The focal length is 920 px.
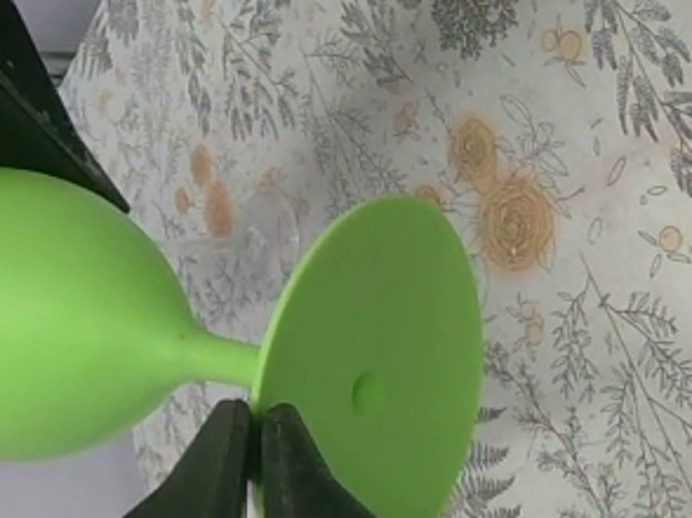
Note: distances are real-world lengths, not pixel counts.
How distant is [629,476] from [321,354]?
0.802 ft

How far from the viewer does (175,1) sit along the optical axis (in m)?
0.654

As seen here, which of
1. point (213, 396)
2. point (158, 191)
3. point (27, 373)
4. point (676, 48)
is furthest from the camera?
point (158, 191)

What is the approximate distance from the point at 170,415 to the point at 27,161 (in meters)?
0.468

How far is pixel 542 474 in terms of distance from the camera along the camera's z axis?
1.315 feet

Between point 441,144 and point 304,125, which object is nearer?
point 441,144

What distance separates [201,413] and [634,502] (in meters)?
0.370

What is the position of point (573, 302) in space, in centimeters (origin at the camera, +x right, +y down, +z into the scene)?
(9.3, 1.8, 38.4)

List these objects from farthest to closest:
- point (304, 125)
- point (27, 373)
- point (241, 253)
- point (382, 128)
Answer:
point (241, 253)
point (304, 125)
point (382, 128)
point (27, 373)

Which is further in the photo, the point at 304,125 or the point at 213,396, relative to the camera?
the point at 213,396

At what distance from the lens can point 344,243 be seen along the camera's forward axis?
0.163 m

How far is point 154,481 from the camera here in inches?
29.18

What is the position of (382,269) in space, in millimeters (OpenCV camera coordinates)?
(7, 2, 174)

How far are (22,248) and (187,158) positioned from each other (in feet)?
1.497

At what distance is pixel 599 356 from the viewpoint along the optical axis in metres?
0.374

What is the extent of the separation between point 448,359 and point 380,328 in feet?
0.086

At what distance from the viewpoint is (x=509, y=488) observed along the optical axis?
41.7 centimetres

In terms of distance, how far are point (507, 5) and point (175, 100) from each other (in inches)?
12.69

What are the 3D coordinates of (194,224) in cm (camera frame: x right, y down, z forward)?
(-10.9, -2.4, 65.0)

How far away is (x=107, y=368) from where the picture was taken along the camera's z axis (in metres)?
0.203

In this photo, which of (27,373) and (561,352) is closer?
(27,373)

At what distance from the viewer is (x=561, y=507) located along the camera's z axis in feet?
1.289

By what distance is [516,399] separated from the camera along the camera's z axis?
16.16 inches
